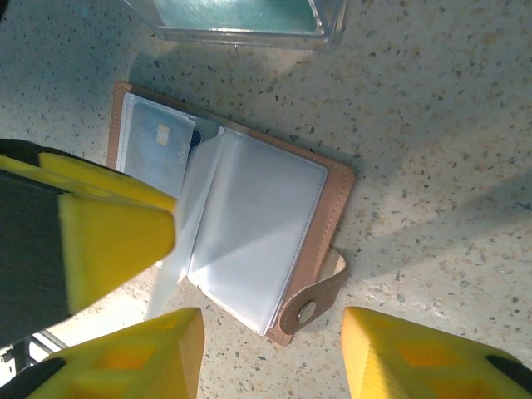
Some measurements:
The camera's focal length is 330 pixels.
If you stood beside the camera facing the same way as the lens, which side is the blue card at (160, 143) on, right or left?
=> left
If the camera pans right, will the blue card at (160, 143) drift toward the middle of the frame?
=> no
